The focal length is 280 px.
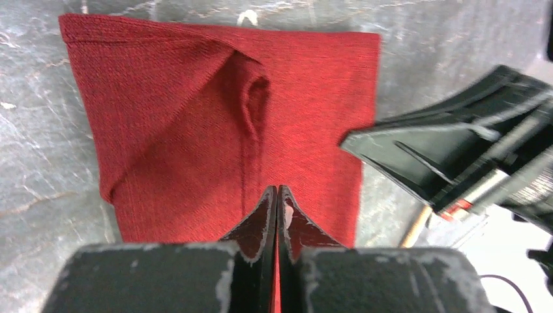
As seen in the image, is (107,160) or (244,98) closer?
(107,160)

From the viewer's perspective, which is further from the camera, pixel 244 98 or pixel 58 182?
pixel 244 98

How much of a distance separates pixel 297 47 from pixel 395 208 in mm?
235

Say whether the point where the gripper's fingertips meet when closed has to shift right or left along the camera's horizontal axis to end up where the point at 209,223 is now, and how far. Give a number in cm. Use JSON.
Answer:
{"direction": "left", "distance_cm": 3.9}

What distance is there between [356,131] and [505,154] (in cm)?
9.6

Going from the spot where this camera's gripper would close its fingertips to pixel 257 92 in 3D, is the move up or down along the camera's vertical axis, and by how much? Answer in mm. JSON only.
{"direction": "up", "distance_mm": 54}

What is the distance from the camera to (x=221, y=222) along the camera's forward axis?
16.6cm

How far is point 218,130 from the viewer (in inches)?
5.95

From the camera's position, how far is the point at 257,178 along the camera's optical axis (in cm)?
17.4

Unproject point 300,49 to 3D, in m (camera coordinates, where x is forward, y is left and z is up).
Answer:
(0.163, -0.011, 0.062)

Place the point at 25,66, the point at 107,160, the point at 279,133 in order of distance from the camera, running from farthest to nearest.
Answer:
the point at 279,133, the point at 107,160, the point at 25,66

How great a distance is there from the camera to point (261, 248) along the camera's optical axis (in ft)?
0.239

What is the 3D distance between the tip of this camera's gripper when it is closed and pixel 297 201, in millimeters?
55

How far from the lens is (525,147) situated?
0.579 ft

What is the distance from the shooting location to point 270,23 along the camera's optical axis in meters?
0.157

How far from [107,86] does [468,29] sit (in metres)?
0.352

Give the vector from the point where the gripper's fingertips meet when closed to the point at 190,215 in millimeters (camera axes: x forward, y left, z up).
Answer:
(3, 47, -13)

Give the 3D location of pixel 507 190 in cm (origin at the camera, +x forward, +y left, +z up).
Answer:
(18.3, -14.8, -2.2)

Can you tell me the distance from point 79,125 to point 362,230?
25.6 cm

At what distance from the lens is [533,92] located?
0.165 metres

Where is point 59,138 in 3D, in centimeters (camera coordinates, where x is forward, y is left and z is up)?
(11.4, 9.1, 0.8)

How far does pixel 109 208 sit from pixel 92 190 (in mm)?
12

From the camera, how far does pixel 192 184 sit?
150 mm

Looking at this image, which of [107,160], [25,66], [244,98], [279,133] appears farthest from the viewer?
[279,133]

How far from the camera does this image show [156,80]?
124 millimetres

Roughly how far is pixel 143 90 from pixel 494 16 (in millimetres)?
406

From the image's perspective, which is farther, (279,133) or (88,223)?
(279,133)
